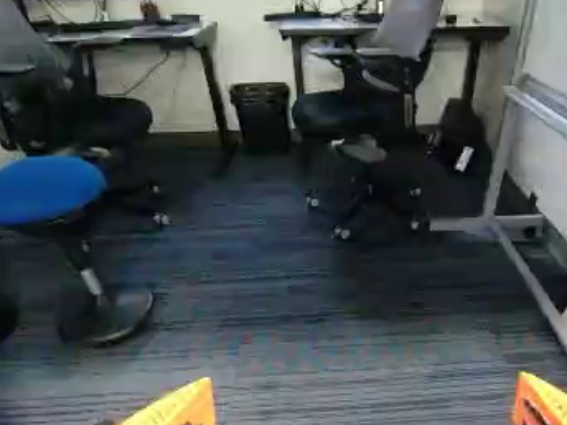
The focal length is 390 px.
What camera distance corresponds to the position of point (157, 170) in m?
2.79

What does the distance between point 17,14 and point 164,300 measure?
138.1cm

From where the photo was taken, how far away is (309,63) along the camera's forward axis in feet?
9.43

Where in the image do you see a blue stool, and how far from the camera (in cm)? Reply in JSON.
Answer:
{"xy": [42, 193], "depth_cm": 122.0}

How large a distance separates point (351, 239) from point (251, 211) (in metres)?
0.60

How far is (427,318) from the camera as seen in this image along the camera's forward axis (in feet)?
4.36

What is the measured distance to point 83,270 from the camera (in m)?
1.41

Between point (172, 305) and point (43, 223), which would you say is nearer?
point (43, 223)

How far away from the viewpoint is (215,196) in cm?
239.0

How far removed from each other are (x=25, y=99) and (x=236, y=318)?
4.321 feet

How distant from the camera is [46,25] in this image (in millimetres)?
2899

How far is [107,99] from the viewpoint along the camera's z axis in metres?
2.17

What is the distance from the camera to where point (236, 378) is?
1225mm

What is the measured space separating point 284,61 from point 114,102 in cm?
118.7

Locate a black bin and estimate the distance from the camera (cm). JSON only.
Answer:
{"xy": [261, 119], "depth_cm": 282.3}

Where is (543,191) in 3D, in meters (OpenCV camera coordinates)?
(1.224, -0.115, 1.729)

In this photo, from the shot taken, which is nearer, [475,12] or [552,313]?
[552,313]

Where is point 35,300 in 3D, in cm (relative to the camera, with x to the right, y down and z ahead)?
(-96.1, 36.1, 170.5)

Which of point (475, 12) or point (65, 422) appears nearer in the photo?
point (65, 422)
